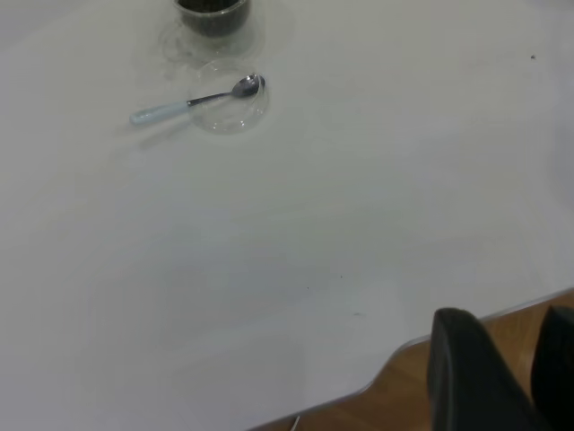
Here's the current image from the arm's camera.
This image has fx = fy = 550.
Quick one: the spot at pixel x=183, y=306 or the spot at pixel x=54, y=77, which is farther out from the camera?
the spot at pixel x=54, y=77

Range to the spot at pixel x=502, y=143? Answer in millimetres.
approximately 546 mm

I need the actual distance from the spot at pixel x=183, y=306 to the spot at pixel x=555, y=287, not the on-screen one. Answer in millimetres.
approximately 327 mm

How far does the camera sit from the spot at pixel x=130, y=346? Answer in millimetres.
approximately 482 mm

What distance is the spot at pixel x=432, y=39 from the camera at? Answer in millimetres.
approximately 608 mm

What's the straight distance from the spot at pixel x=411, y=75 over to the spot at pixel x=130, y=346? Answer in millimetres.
approximately 391 mm

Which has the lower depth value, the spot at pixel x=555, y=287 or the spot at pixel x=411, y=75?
the spot at pixel x=555, y=287

